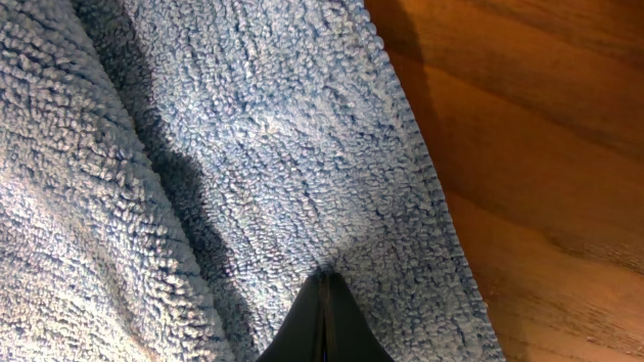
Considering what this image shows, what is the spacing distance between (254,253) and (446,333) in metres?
0.06

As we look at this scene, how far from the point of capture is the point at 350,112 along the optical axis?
0.08 metres

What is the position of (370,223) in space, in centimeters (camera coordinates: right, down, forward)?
(1.2, 1.1, 8.3)

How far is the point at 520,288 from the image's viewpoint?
8.7 centimetres

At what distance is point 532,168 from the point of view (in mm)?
78

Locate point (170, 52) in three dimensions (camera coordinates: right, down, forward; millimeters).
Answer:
(-36, -30, 78)

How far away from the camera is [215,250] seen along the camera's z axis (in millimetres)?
92

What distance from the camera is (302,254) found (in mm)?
87

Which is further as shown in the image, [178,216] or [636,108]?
[178,216]

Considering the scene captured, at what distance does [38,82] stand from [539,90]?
0.11 meters

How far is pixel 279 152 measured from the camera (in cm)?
8.1

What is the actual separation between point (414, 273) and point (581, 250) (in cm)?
4.1

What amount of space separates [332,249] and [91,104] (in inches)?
2.67

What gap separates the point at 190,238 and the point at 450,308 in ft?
0.24

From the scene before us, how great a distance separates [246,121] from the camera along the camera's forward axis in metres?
0.08

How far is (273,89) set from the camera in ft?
0.25

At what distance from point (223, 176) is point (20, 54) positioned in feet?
0.17

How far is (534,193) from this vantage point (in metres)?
0.08

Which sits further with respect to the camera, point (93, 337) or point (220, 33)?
point (93, 337)

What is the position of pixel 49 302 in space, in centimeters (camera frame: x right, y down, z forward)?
(-8.2, 3.6, 9.8)

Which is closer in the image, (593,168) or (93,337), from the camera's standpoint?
(593,168)
